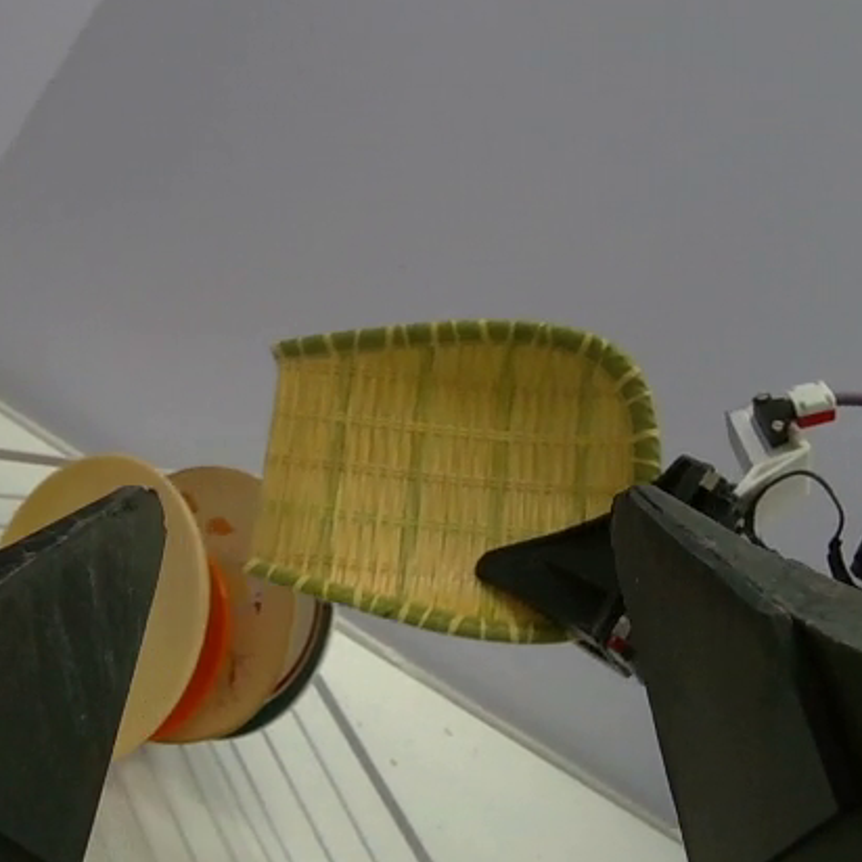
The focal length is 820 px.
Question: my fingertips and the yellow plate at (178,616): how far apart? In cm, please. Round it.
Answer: 37

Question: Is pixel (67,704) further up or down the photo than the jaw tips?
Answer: down

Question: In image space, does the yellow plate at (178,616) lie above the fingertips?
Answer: no

